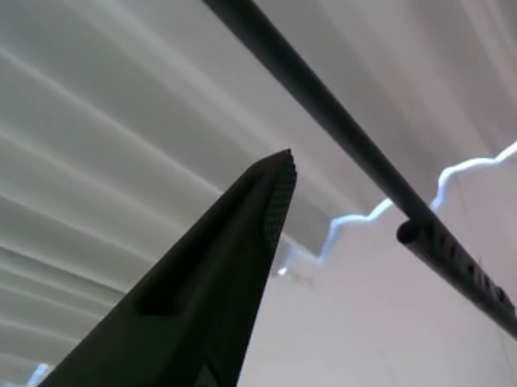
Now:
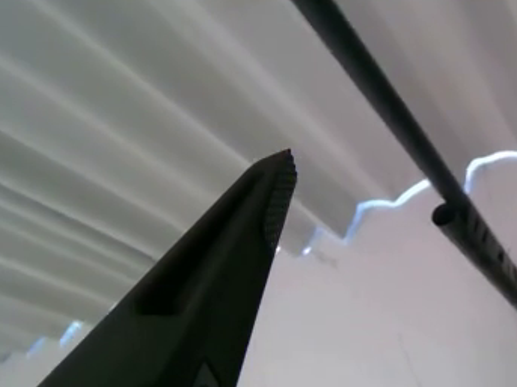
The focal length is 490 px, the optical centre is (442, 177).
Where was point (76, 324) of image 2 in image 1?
[43, 366]
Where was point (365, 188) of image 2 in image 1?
[338, 205]
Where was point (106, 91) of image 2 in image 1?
[61, 123]
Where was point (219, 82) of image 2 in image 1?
[179, 107]
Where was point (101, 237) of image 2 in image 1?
[66, 273]
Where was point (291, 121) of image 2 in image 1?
[257, 142]
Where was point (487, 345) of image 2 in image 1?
[469, 354]
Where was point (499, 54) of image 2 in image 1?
[462, 63]
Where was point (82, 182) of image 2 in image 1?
[41, 219]
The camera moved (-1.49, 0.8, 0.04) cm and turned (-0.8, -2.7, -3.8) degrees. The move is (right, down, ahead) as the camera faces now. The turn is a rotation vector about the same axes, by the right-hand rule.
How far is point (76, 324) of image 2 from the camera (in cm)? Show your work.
Match in image 1: (43, 366)
Lens distortion: too large to triangulate
Depth: about 173.5 cm
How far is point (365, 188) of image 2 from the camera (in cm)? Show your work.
Match in image 1: (338, 205)
Lens distortion: small
Without the rotation = (338, 205) rotated by (0.8, 2.7, 3.8) degrees = (361, 192)
Parallax in x = 361 - 365 = -4 px, too small to triangulate
Depth: about 146.4 cm
